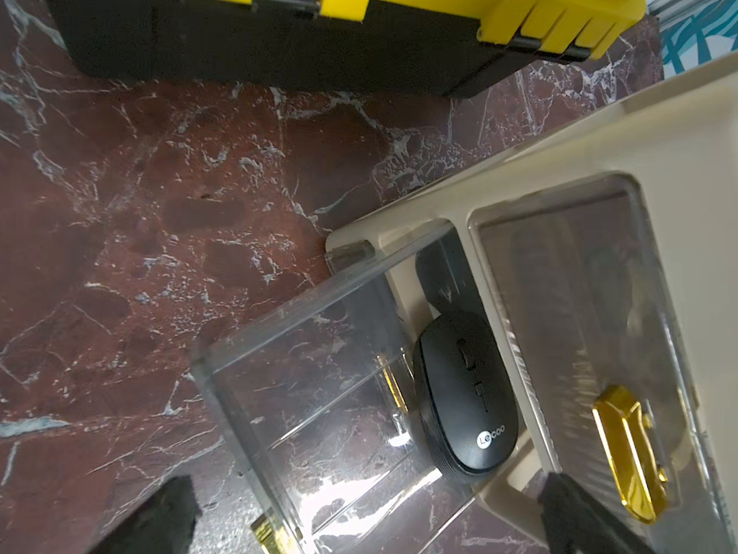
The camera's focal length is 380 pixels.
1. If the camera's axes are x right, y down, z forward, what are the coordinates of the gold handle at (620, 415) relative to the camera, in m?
(0.088, 0.045, 0.130)
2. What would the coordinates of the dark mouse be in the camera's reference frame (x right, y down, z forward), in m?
(0.059, 0.072, 0.222)
